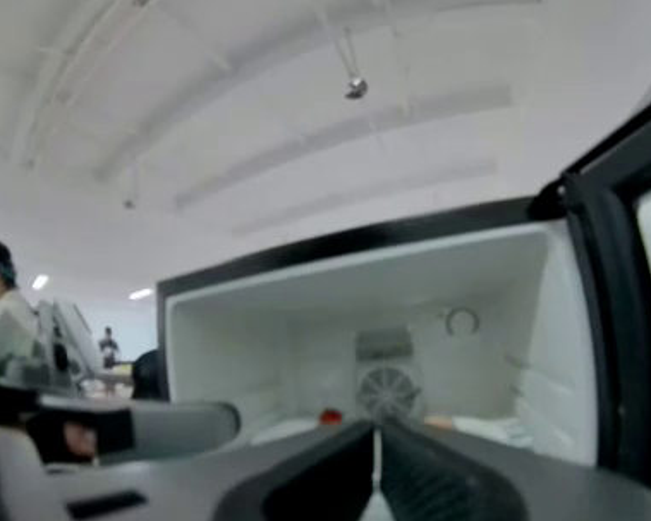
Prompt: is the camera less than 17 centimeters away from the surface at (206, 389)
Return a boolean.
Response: False

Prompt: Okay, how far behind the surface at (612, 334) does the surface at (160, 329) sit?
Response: 19 centimeters.

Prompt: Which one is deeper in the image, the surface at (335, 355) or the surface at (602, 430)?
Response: The surface at (335, 355).

